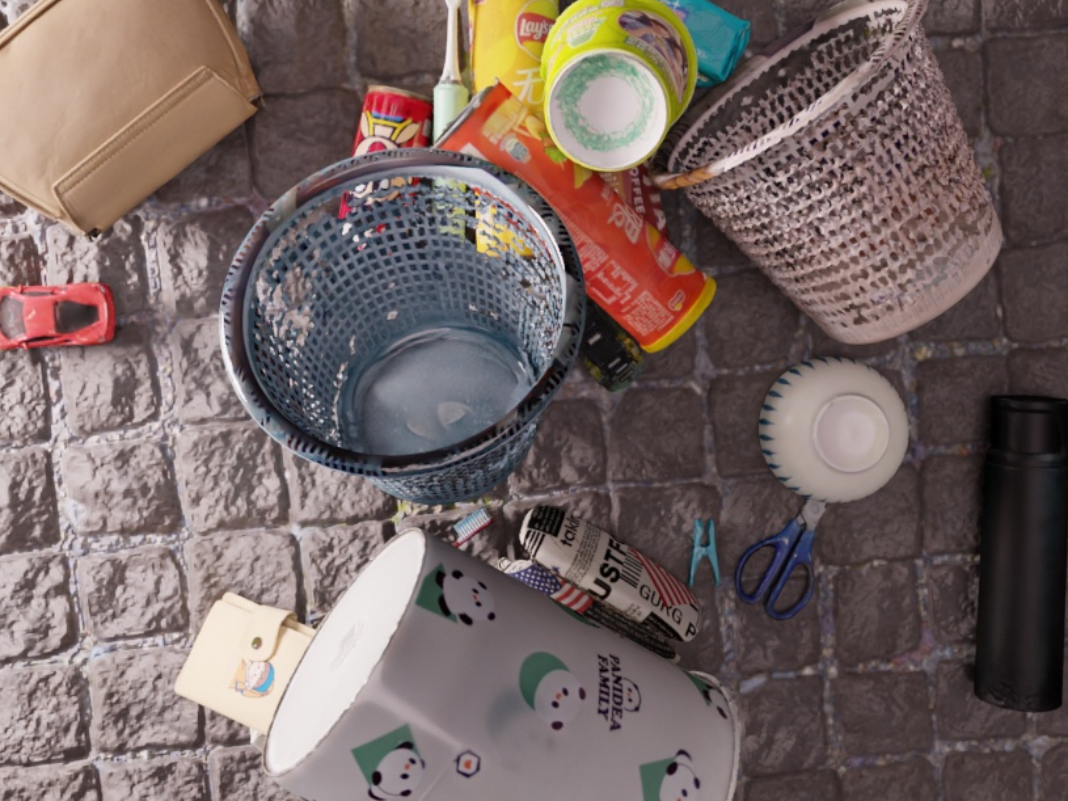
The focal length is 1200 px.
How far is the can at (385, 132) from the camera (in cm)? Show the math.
Opposite edges: (374, 84), (343, 218)
Physical span ≈ 10.3 cm
Span in pixels = sqrt((374 - 343)^2 + (218 - 84)^2) = 138 px
Distance = focal length * physical span / span in pixels = 1200 * 10.3 / 138 = 89.6 cm
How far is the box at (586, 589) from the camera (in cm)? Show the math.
Opposite edges: (518, 530), (696, 634)
Physical span ≈ 16.1 cm
Span in pixels = sqrt((696 - 518)^2 + (634 - 530)^2) = 206 px
Distance = focal length * physical span / span in pixels = 1200 * 16.1 / 206 = 93.8 cm
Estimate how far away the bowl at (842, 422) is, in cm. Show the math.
Opposite edges: (758, 430), (909, 430)
Physical span ≈ 11.7 cm
Span in pixels = 909 - 758 = 151 px
Distance = focal length * physical span / span in pixels = 1200 * 11.7 / 151 = 93.0 cm
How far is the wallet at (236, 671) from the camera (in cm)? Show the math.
Opposite edges: (271, 606), (219, 714)
Physical span ≈ 8.9 cm
Span in pixels = sqrt((271 - 219)^2 + (714 - 606)^2) = 120 px
Distance = focal length * physical span / span in pixels = 1200 * 8.9 / 120 = 89.0 cm
